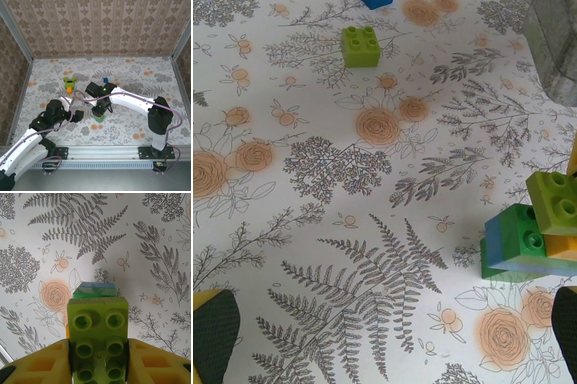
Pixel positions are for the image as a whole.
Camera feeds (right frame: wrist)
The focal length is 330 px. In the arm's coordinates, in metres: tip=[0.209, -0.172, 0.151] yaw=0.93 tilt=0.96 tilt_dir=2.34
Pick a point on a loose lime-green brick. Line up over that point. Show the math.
Loose lime-green brick: at (360, 46)
Going straight down, the gripper lands at: (347, 333)
Error right in the picture ≈ -0.003 m
Error up in the picture ≈ 0.241 m
Picture right, in the arm's axes = (cos(yaw), sin(yaw)) = (cos(0.93), sin(0.93)) = (0.598, 0.802)
Picture up, in the arm's axes = (-sin(yaw), cos(yaw)) = (-0.802, 0.598)
Move = error right · picture right + error up · picture up = -0.003 · (0.598, 0.802) + 0.241 · (-0.802, 0.598) = (-0.195, 0.142) m
Target = tip + move = (0.209, -0.172) + (-0.195, 0.142) = (0.014, -0.030) m
Distance to move = √((-0.195)² + 0.142²) = 0.241 m
Lined up to begin with (within 0.02 m)? 0.241 ≥ 0.02, so no
